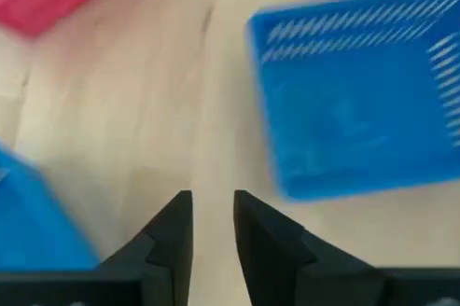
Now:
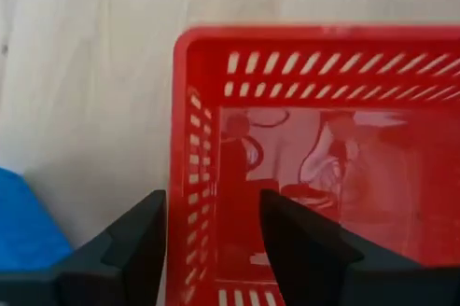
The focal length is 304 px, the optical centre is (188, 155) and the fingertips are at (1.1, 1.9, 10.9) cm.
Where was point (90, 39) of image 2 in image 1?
[83, 77]
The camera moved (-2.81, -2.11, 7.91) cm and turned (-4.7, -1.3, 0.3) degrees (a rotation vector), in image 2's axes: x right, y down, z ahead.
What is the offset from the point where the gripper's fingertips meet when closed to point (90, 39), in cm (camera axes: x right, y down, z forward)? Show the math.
Match in image 1: (83, 77)
Lens distortion: small
Without the rotation = (83, 77) rotated by (4.7, 1.3, -0.3) degrees = (88, 51)
Disparity in y = 51 − 39 = 12 px
Pixels from centre = 51 − 155 = -104 px
Depth = (focal length × move down − pixels from centre × move ahead) / disparity = (304 × (-2.11) − (-104) × 7.91) / 12 = (-641.44 − (-822.64)) / 12 = 181.2 / 12 = 15.1 cm
Right of the camera = (x − centre x) × depth / focal length = (90 − 188) × 15.1 / 304 = -4.9 cm
Down from the camera = (y − centre y) × depth / focal length = (39 − 155) × 15.1 / 304 = -5.8 cm
From the fingertips = (right, down, depth) − fingertips = (-4.9, -5.8, 15.1) − (1.1, 1.9, 10.9) = (-6.0, -7.7, 4.2) cm
Would closing now pinch that exact spot? no
